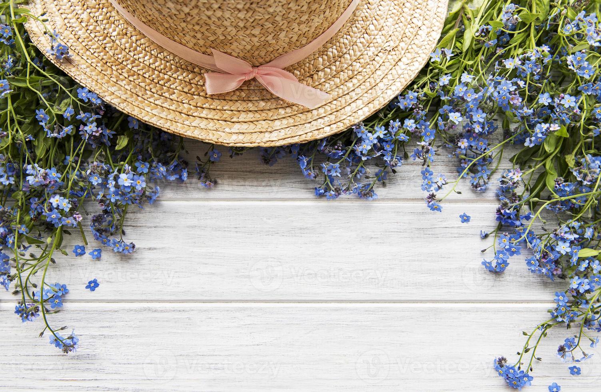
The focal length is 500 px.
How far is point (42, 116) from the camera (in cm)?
43.1
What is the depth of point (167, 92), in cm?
42.7
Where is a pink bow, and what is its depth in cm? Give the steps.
Position in the image: (263, 77)
Edge pixels: (205, 73), (329, 96)
Apparent size = sqrt((329 - 205)^2 + (96 - 73)^2) = 126 px
Actual size: about 10.5 cm
Distance from the camera = focal length * actual size / apparent size = 500 * 10.5 / 126 = 41.7 cm
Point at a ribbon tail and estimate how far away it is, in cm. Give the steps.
Position in the image: (294, 91)
Edge pixels: (255, 77), (324, 101)
Apparent size = sqrt((324 - 255)^2 + (101 - 77)^2) = 73 px
Actual size: about 6.2 cm
Distance from the camera = focal length * actual size / apparent size = 500 * 6.2 / 73 = 42.5 cm
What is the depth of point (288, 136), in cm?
42.6
